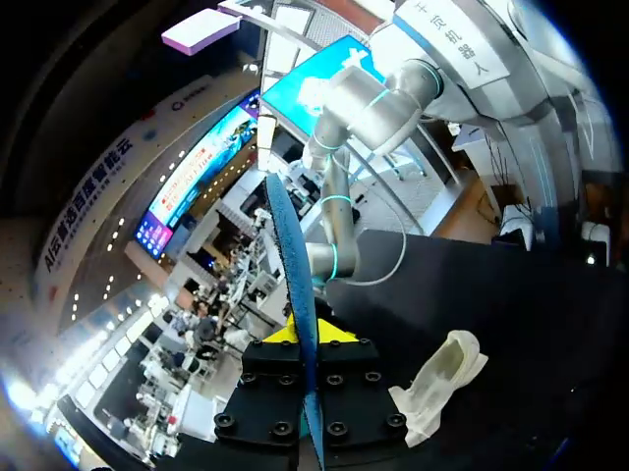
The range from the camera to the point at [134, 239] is 4.78 m.
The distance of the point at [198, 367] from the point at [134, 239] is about 4.44 m.
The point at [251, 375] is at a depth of 0.07 m.
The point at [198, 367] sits 3.38 m from the camera.
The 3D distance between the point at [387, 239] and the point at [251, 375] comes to 0.89 m.
